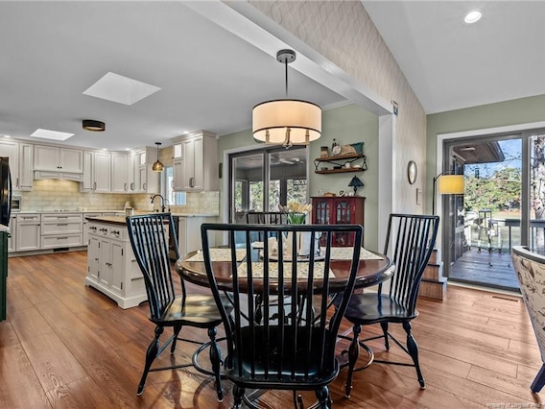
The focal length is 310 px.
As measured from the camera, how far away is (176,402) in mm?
1687

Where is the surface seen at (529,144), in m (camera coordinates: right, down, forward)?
(3.06, -0.72, 3.53)

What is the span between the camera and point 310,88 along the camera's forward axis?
3.48 meters

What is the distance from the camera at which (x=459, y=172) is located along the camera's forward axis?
409cm

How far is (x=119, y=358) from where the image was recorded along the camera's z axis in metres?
2.16

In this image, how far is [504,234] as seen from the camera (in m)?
3.81

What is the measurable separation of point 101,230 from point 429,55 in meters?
4.17

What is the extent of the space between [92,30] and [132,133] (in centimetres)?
356

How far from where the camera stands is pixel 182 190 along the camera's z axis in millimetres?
5968

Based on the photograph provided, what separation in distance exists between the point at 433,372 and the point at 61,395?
2.22 metres

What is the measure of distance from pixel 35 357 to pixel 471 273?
468 cm

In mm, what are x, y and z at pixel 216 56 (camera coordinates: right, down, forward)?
(-498, -1328, 2754)

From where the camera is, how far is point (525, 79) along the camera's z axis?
318 centimetres

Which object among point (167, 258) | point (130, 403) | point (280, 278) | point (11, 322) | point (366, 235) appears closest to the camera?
point (280, 278)

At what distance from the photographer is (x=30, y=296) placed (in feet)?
11.7

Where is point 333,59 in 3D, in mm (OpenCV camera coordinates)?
(483, -1145, 2388)

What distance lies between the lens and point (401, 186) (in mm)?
3408

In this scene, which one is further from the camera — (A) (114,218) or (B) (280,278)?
(A) (114,218)

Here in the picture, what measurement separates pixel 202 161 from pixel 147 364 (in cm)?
423

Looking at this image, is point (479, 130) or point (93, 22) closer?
point (93, 22)

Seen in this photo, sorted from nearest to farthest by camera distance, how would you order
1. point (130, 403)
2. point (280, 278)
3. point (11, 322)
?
point (280, 278), point (130, 403), point (11, 322)

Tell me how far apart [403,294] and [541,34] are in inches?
110

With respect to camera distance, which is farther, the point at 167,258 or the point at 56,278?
the point at 56,278
